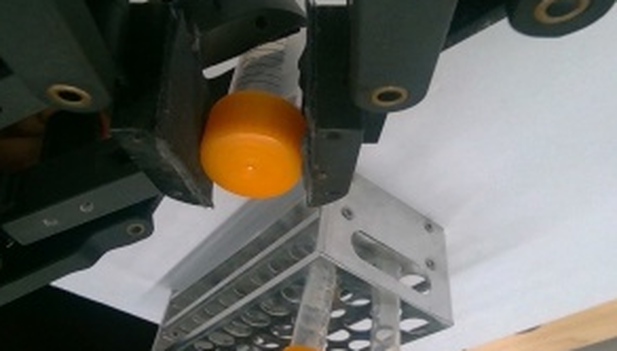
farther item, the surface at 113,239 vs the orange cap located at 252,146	The surface at 113,239
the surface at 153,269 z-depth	41.6 cm
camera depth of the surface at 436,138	26.7 cm
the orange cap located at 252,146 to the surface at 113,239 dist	6.9 cm
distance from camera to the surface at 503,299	38.0 cm
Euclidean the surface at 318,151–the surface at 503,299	35.4 cm
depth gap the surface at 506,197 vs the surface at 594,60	7.5 cm
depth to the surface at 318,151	8.4 cm
